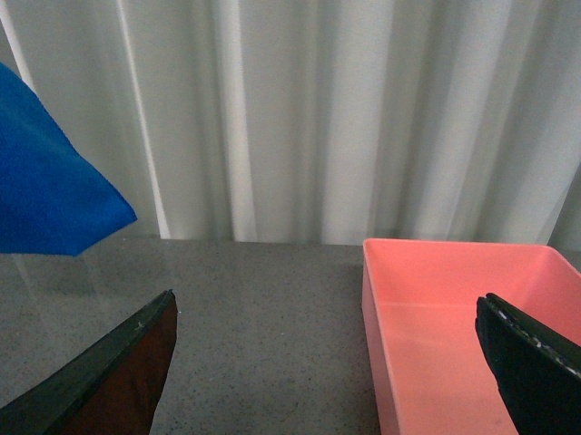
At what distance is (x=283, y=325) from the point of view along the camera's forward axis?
1.628ft

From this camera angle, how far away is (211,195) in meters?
0.683

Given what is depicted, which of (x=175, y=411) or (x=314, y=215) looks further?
(x=314, y=215)

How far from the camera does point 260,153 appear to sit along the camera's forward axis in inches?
23.37

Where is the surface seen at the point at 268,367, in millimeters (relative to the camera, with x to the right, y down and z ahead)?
(-27, 176, 435)

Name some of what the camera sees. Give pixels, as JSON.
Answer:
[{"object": "pink bin", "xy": [463, 317]}, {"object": "towel", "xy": [55, 191]}]

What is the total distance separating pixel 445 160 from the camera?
22.73 inches

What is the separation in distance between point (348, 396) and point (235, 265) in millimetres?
298

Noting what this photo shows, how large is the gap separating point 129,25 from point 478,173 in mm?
584

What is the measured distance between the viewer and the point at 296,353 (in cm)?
45.3

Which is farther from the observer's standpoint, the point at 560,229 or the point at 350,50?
the point at 560,229

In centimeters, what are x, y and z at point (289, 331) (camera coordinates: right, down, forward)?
(-0.2, 14.8, 48.8)

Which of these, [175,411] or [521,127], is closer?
[175,411]

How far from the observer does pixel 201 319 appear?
19.92 inches

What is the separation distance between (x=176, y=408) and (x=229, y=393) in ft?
0.188

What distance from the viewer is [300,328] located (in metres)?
0.491

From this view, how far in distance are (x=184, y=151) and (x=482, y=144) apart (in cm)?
48.9

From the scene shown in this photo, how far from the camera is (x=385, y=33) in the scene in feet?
1.616
